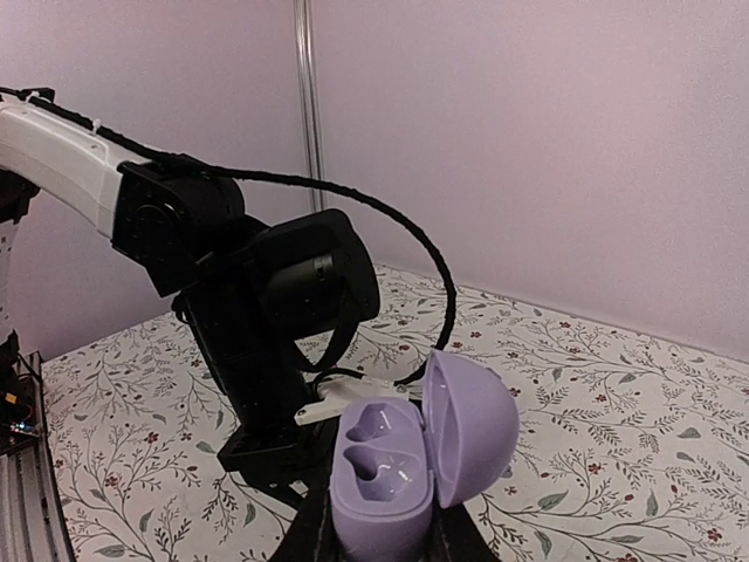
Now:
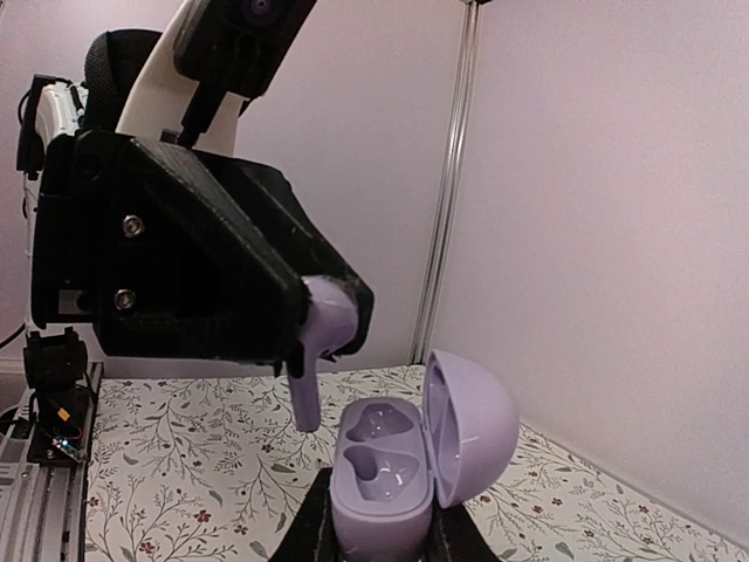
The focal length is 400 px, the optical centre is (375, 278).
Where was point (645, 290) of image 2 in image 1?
[508, 122]
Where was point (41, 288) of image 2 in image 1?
moved
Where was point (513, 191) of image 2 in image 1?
[365, 67]
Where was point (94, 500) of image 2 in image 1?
[59, 462]
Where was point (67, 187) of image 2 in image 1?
moved
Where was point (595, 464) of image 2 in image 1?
[508, 296]
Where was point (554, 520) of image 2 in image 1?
[475, 350]
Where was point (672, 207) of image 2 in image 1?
[515, 41]
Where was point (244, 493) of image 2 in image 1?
[182, 406]
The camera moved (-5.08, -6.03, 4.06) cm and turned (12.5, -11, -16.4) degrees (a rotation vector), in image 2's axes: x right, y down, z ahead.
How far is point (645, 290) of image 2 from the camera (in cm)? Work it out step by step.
Match in image 1: (508, 122)
Lens distortion: too large to triangulate
Depth ≈ 53.2 cm
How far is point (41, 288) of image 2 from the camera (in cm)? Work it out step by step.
Match in image 1: it moved, so can't triangulate
Depth ≈ 9.7 cm
